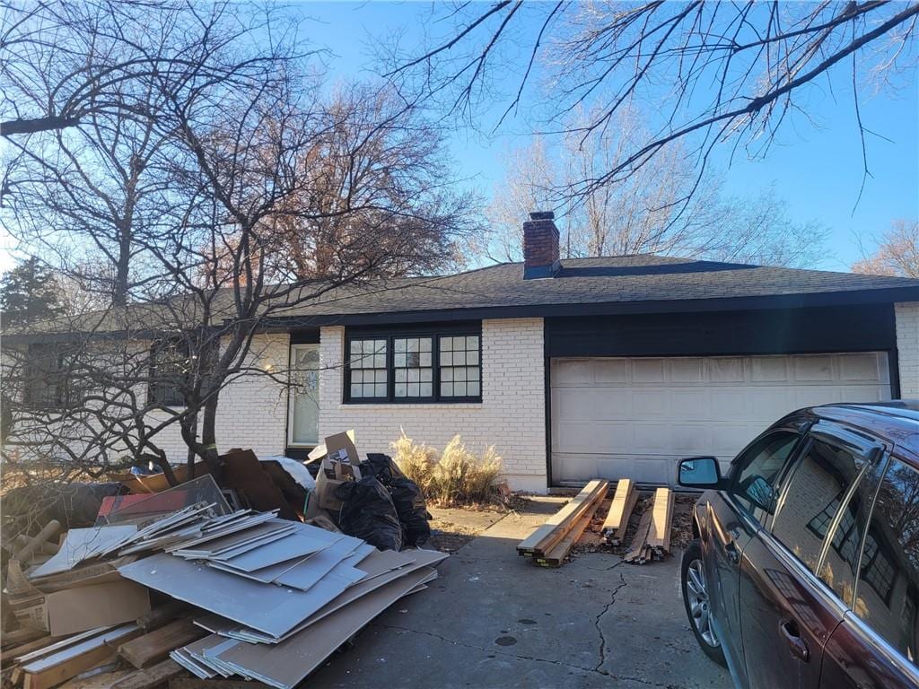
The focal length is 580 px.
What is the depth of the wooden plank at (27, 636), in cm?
388.7
